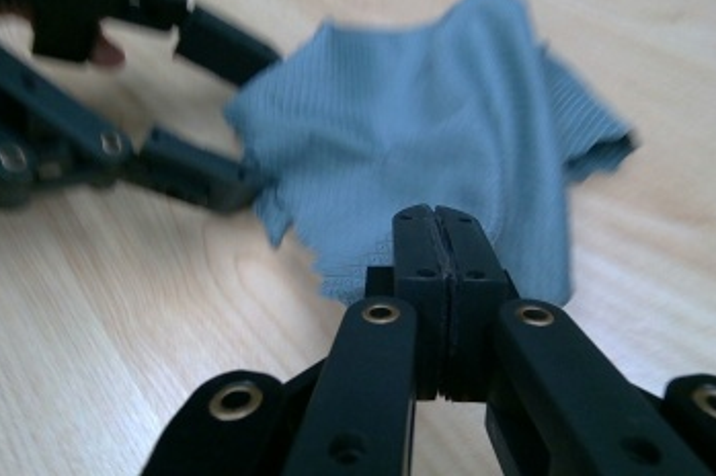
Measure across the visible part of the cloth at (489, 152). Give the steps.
Actual size ≈ 13.7 cm
Endpoints: (255, 206), (619, 123)
Apparent size = sqrt((619 - 255)^2 + (206 - 123)^2) = 373 px
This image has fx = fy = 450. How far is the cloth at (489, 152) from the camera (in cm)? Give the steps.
Distance = focal length * actual size / apparent size = 450 * 13.7 / 373 = 16.5 cm
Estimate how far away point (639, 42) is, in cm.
20.6
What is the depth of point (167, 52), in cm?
22.0
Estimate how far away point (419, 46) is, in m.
0.191
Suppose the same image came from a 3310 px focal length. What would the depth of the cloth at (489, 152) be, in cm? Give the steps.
Distance = focal length * actual size / apparent size = 3310 * 13.7 / 373 = 121.6 cm
